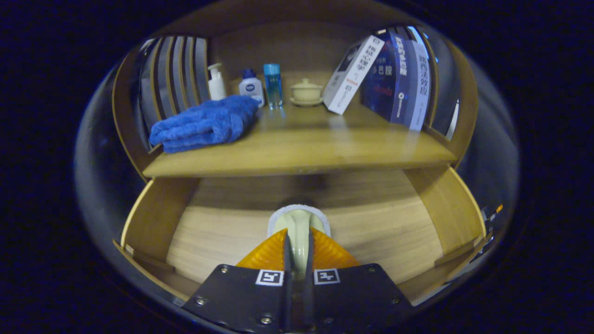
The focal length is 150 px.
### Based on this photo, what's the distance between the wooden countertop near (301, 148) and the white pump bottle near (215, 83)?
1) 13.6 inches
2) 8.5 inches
1

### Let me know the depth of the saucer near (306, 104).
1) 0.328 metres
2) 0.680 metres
1

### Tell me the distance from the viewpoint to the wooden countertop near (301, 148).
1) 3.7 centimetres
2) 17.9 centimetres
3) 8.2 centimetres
2

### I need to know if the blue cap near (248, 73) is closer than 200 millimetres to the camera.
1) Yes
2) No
2

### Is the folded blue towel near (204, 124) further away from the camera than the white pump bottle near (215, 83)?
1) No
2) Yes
1

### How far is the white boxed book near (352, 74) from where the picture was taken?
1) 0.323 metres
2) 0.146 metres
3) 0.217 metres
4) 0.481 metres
3

